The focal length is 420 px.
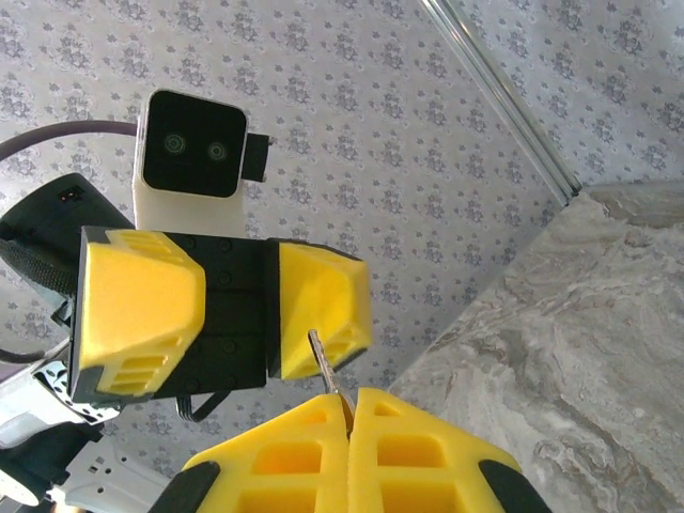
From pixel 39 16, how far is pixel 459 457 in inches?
31.54

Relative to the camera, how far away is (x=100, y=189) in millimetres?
640

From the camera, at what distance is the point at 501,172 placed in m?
0.806

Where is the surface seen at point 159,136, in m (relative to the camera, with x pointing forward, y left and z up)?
(0.168, 0.075, 0.048)

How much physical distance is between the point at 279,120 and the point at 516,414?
1.842ft

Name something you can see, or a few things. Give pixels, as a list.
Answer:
- key (325, 363)

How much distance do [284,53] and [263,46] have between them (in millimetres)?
36

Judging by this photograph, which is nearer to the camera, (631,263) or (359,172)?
(631,263)

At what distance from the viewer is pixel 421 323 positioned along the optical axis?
0.805 metres

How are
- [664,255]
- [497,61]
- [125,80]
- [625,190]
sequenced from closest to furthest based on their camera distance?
[664,255], [125,80], [625,190], [497,61]

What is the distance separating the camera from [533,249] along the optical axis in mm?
743

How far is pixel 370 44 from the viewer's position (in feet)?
2.352

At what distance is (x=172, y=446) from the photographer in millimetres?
691

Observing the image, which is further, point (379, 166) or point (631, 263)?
point (379, 166)

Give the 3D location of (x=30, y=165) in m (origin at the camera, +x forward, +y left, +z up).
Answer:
(0.614, 0.466, 0.135)

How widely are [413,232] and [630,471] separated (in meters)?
0.488

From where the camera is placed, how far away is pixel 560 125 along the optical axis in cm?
73.5

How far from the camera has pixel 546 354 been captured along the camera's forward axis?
543 millimetres
